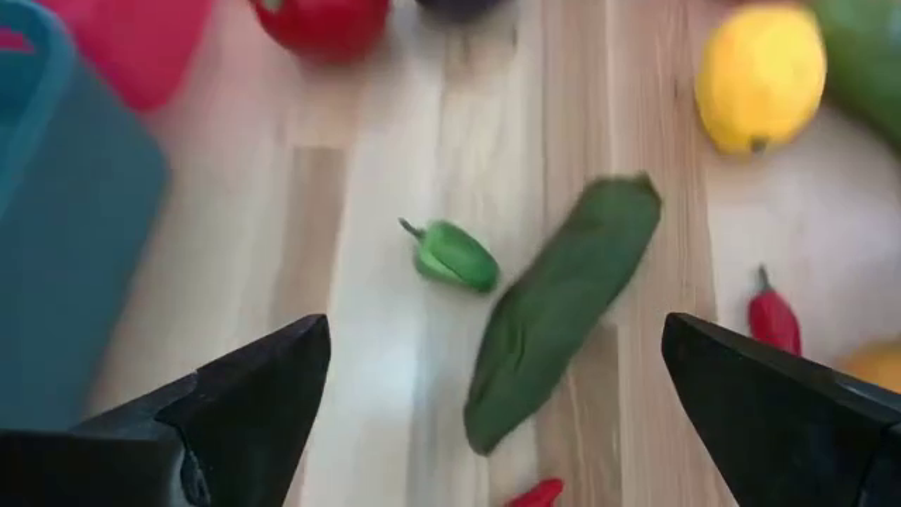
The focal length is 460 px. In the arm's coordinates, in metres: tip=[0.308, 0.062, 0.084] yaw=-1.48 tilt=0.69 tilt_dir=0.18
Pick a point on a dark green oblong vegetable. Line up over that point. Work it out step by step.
Dark green oblong vegetable: pixel (865, 86)
Spot straight below the gripper: (495, 368)
Error right in the picture ≈ 0.168 m
Error up in the picture ≈ 0.119 m
Picture right, in the arm's axes = (cos(yaw), sin(yaw)) = (cos(-1.48), sin(-1.48)) = (0.091, -0.996)
Picture up, in the arm's axes = (-sin(yaw), cos(yaw)) = (0.996, 0.091)
Move = error right × picture right + error up × picture up = 0.168 × (0.091, -0.996) + 0.119 × (0.996, 0.091) = (0.134, -0.156) m
Target = tip + move = (0.308, 0.062) + (0.134, -0.156) = (0.442, -0.094) m
Length of the move = √(0.134² + (-0.156)²) = 0.206 m
Already lined up (within 0.02 m)? 0.206 ≥ 0.02, so no
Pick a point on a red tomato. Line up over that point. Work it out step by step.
Red tomato: pixel (330, 30)
Spot straight below the gripper: (495, 368)
Error right in the picture ≈ -0.071 m
Error up in the picture ≈ 0.151 m
Picture right, in the arm's axes = (cos(yaw), sin(yaw)) = (cos(-1.48), sin(-1.48)) = (0.091, -0.996)
Picture up, in the arm's axes = (-sin(yaw), cos(yaw)) = (0.996, 0.091)
Move = error right × picture right + error up × picture up = -0.071 × (0.091, -0.996) + 0.151 × (0.996, 0.091) = (0.144, 0.084) m
Target = tip + move = (0.308, 0.062) + (0.144, 0.084) = (0.452, 0.146) m
Length of the move = √(0.144² + 0.084²) = 0.167 m
Already lined up (within 0.02 m)? 0.167 ≥ 0.02, so no
